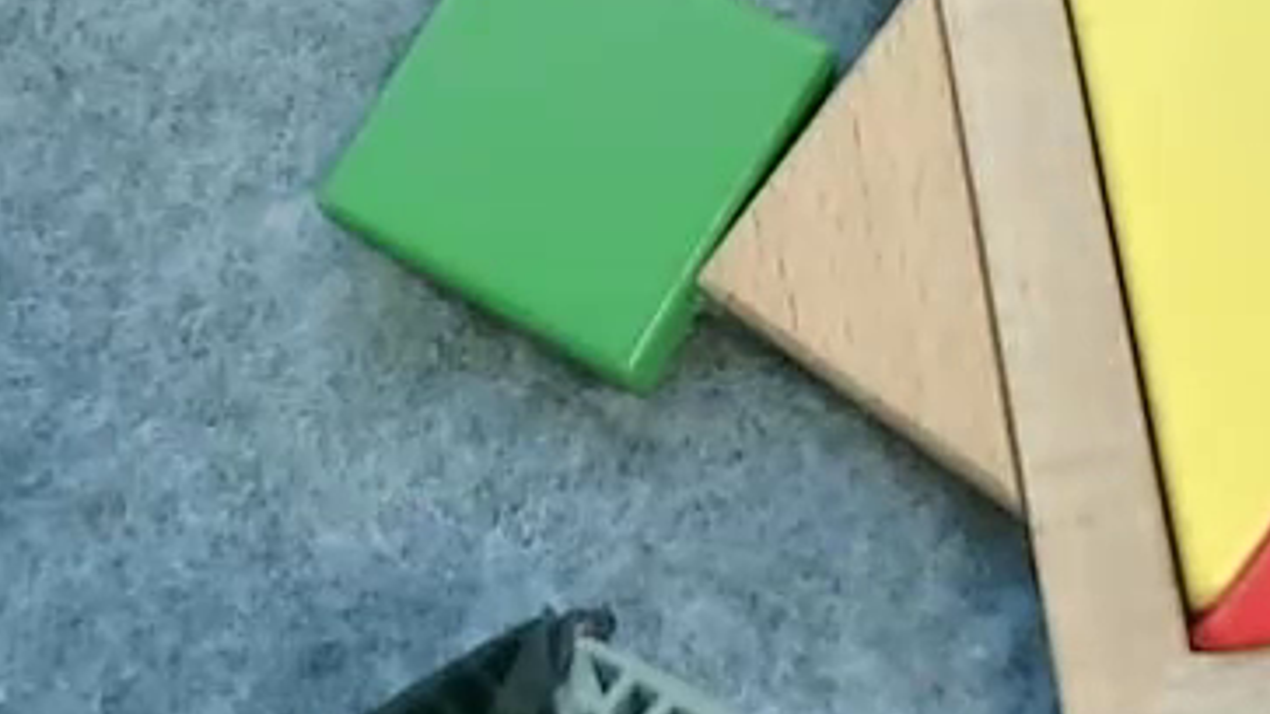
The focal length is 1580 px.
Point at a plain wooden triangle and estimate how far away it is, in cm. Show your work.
Pixel: (879, 253)
Endpoints: (700, 284), (976, 238)
Span in pixels = √((976 - 700)² + (284 - 238)²) = 280 px
Real span ≈ 2.4 cm
Depth = focal length × real span / span in pixels = 1580 × 2.4 / 280 = 13.5 cm
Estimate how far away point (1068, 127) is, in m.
0.134
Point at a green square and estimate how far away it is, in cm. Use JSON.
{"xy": [575, 141], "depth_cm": 14.5}
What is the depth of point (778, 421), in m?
0.147
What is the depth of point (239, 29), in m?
0.169
